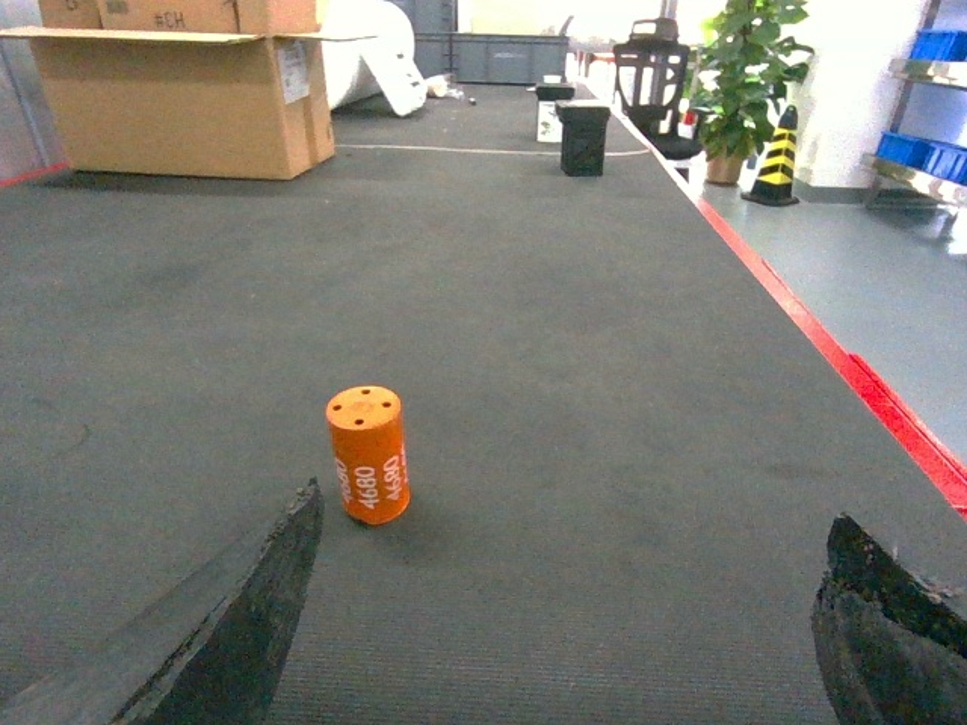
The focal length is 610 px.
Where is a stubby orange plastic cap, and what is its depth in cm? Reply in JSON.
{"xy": [369, 452], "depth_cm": 35.9}
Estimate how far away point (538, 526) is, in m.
0.394
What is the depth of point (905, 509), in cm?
41.9
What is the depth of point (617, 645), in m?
0.324
